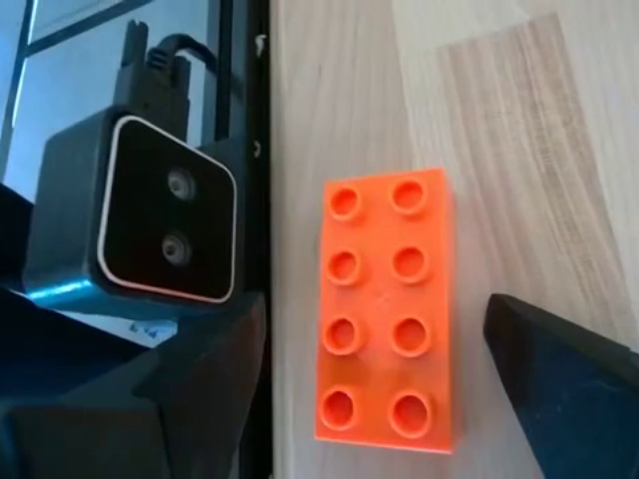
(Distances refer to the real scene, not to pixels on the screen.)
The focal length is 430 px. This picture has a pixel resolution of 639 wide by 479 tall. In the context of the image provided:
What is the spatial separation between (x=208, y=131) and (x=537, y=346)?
0.130 m

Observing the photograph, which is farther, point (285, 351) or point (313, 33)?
point (313, 33)

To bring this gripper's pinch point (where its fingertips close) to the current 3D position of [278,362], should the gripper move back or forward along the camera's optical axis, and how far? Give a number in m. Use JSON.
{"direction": "forward", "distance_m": 0.025}

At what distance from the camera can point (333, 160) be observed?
0.461 feet

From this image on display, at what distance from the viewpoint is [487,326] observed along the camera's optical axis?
4.08 inches

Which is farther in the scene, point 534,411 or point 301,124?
point 301,124

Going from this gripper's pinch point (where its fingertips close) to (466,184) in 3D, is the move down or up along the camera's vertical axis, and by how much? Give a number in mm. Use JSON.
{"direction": "up", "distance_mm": 34}

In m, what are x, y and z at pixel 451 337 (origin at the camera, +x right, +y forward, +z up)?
(0.031, 0.099, -0.023)

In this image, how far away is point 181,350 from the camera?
0.073 meters

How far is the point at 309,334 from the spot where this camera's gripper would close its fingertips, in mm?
30

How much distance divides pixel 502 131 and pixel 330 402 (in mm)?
86

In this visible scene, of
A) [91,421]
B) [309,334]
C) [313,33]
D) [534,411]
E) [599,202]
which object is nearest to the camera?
[91,421]

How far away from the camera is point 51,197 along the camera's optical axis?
10.3cm

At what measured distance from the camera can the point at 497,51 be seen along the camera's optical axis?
12.4 cm

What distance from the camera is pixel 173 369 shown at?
0.218 feet

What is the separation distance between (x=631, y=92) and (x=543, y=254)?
0.157 ft

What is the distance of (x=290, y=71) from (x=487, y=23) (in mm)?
69

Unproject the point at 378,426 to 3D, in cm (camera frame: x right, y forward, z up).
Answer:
(1.3, 9.3, -4.1)

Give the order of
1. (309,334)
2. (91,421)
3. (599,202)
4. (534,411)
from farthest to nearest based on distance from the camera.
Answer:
(309,334) > (599,202) > (534,411) > (91,421)

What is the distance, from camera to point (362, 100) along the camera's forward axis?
0.141 m

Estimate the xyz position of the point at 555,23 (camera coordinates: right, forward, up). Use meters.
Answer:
(0.068, 0.119, 0.062)

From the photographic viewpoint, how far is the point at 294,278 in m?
0.137

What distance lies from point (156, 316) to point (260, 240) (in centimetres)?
4.0

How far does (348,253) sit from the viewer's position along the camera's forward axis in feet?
0.346

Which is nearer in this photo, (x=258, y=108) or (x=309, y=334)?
(x=309, y=334)

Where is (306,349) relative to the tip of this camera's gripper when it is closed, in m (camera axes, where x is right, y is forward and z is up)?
(-0.020, 0.021, -0.015)

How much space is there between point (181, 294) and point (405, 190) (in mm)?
62
